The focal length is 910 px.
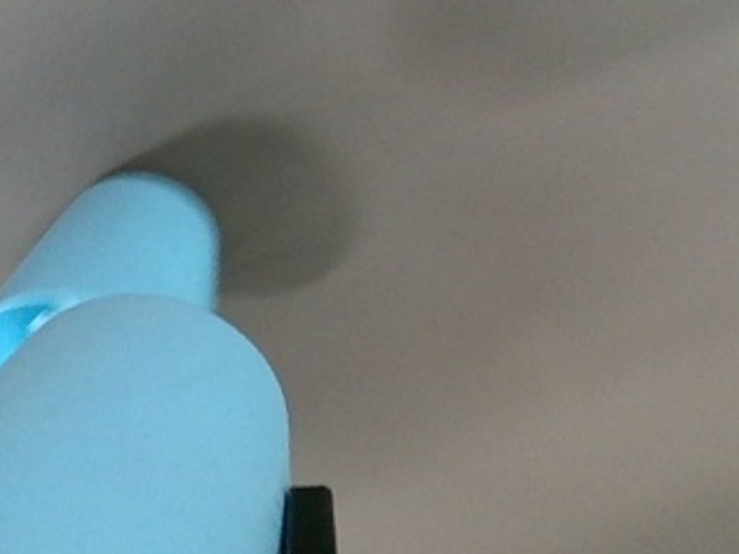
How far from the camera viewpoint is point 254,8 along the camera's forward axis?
0.278 m

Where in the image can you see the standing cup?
[87,282]

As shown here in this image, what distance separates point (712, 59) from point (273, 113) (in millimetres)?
143

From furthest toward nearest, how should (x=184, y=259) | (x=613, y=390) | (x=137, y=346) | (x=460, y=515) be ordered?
(x=460, y=515) > (x=613, y=390) > (x=184, y=259) > (x=137, y=346)

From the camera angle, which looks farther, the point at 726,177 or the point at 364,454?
the point at 364,454

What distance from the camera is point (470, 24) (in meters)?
0.280

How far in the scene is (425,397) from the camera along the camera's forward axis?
0.378 metres

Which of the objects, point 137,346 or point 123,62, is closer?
point 137,346

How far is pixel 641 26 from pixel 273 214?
0.139 meters

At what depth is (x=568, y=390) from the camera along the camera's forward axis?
37.5 centimetres

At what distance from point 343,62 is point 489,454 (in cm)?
19.0

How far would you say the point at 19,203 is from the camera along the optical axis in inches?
12.66

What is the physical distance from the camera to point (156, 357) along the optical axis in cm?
15.8

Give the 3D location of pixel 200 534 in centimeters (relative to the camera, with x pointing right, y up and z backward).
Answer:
(-2.4, -3.6, -13.0)

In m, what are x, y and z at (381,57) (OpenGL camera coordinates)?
(0.004, 0.070, -0.287)

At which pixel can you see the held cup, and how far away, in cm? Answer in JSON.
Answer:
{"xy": [69, 519], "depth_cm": 12.0}

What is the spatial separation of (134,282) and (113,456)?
0.388 ft

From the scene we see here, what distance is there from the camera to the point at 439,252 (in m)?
0.334

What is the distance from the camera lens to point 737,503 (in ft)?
1.356
